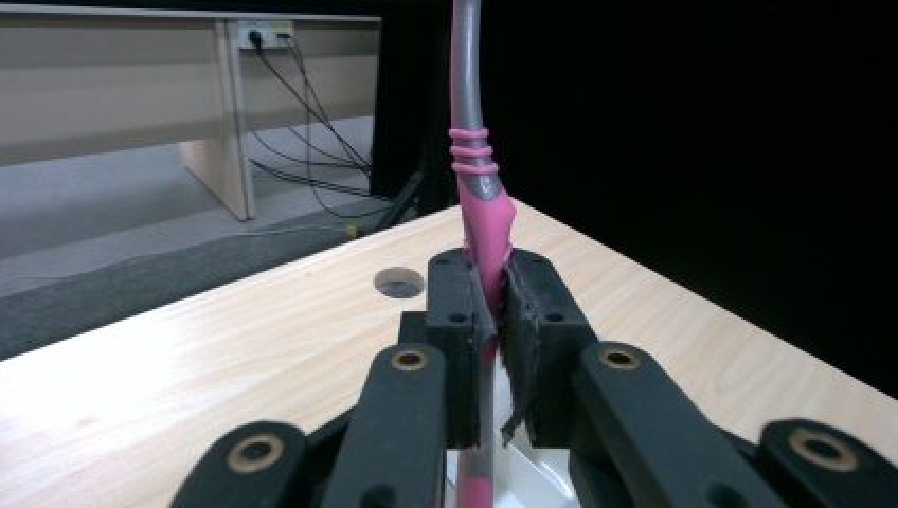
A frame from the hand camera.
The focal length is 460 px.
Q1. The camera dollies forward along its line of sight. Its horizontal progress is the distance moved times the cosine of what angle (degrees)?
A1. About 33 deg

